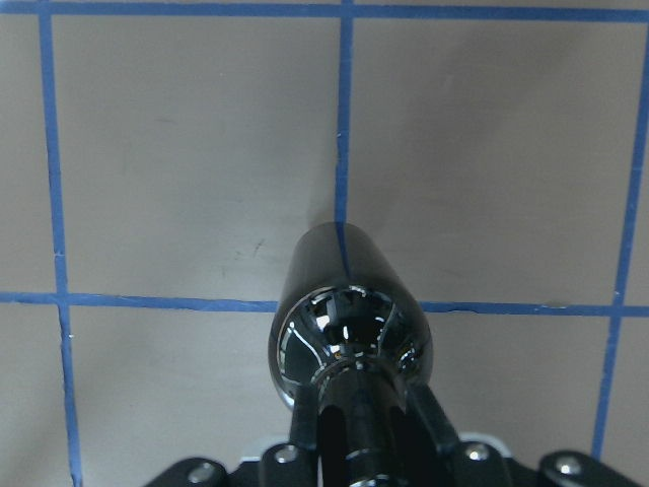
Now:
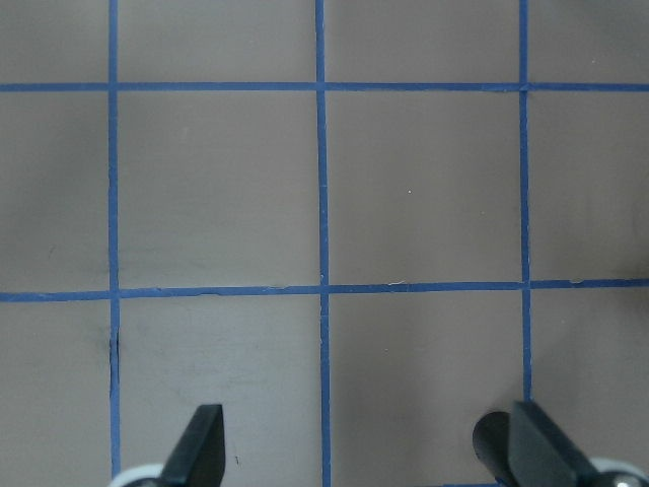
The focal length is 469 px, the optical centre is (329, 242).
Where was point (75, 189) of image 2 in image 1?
[291, 163]
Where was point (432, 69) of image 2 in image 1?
out of view
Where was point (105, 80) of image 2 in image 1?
[337, 2]
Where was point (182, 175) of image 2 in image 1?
[439, 147]
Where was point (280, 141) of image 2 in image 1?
[584, 102]
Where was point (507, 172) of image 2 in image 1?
out of view
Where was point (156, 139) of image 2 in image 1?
[407, 94]
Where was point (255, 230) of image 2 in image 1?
[533, 229]
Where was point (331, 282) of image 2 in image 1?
[627, 302]
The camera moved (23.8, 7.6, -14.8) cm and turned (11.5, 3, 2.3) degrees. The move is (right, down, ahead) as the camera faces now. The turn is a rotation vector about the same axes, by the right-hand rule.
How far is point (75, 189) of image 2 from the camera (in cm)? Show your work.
In image 1: (291, 163)
Lens distortion: small
With the camera's turn undone = (291, 163) rotated by (-11.5, -3, -2.3) degrees = (265, 260)
Disparity in x = 265 − 75 = 190 px
Pixels from centre = 265 − 329 = -64 px
Depth = (focal length × move right − pixels from centre × move ahead) ÷ disparity = (469 × 23.8 − (-64) × (-14.8)) ÷ 190 = (11162.2 − 947.2) ÷ 190 = 10215 ÷ 190 = 53.8 cm
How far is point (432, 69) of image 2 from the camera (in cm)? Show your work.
In image 1: out of view, so can't triangulate
Estimated depth ≈ 55.8 cm
